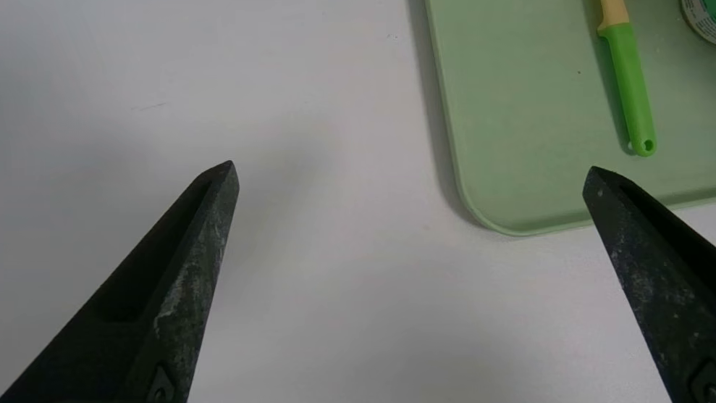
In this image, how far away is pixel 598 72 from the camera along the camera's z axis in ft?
0.864

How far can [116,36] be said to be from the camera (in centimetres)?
23.2

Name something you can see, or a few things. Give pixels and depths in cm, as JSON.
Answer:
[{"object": "desk", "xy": [345, 335], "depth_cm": 23.7}]

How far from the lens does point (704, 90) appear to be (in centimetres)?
27.2

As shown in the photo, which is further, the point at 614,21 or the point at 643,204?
the point at 614,21

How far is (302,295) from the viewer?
23.5 cm

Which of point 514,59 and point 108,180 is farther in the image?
point 514,59

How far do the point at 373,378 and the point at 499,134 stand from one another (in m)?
0.145

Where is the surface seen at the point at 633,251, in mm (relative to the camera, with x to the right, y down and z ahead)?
(59, 11, 97)

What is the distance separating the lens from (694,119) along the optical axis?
27.0 cm

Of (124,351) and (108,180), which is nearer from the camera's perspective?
(124,351)

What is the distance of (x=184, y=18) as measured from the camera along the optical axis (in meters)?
0.237

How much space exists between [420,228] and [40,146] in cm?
18.9

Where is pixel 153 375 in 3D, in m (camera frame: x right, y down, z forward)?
(-0.032, 0.027, 0.074)

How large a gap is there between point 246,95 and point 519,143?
0.485ft

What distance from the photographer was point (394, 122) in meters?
0.247

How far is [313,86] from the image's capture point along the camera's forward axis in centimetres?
24.3

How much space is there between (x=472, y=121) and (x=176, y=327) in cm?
20.3
